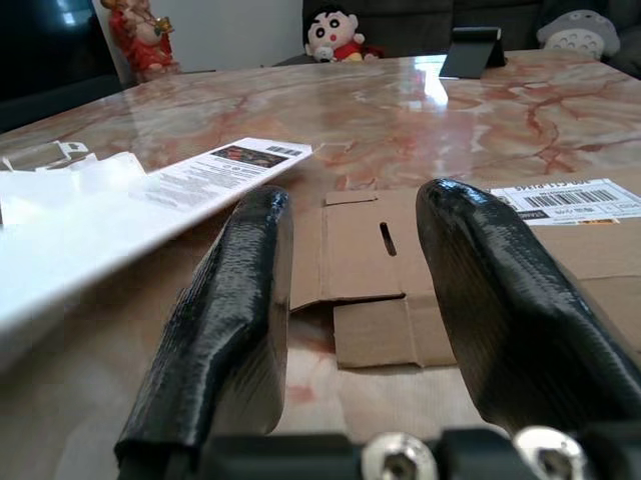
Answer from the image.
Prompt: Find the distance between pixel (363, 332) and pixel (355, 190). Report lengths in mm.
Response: The distance from pixel (363, 332) to pixel (355, 190) is 156 mm.

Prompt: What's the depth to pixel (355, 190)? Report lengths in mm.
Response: The depth at pixel (355, 190) is 294 mm.

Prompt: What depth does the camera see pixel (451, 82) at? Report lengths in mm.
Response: Relative to the camera, pixel (451, 82) sits at a depth of 539 mm.

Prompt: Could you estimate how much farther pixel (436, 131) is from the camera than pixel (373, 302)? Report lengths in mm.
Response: Behind pixel (373, 302), at a greater camera distance, sits pixel (436, 131), by 223 mm.

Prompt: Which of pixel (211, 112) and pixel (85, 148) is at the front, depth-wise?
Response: Between pixel (211, 112) and pixel (85, 148), the one that comes first in depth is pixel (85, 148).

